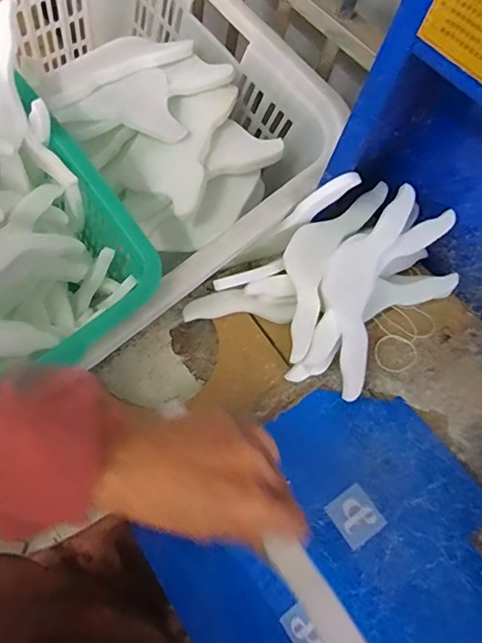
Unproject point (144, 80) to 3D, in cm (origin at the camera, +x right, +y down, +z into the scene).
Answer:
(-14.1, -35.5, 68.9)

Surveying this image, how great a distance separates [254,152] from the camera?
2.278 ft

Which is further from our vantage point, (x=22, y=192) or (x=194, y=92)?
(x=194, y=92)

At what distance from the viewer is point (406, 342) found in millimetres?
652

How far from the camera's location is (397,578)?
54.0 centimetres

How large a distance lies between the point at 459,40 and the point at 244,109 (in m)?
0.415

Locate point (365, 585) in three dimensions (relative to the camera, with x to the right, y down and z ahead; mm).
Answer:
(116, 249, 533)

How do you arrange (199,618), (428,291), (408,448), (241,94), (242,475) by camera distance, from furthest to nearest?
(241,94)
(428,291)
(408,448)
(199,618)
(242,475)

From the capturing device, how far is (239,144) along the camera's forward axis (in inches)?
27.50

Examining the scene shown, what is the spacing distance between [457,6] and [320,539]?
0.497m

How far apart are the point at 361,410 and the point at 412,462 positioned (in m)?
0.072

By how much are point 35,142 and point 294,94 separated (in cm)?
37.5

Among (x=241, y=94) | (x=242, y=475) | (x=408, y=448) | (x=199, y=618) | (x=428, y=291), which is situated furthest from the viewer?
(x=241, y=94)

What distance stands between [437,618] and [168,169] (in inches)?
23.00

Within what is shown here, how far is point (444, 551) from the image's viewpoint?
21.79 inches

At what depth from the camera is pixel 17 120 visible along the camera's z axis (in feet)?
1.695

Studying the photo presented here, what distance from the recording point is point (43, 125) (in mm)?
513

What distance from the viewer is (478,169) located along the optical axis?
569 mm

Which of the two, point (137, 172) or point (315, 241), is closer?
point (315, 241)

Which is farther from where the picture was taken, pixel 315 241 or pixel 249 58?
pixel 249 58

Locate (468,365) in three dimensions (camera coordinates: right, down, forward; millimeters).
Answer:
(273, 48, 652)

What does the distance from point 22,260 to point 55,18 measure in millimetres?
548

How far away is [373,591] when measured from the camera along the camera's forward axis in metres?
0.532
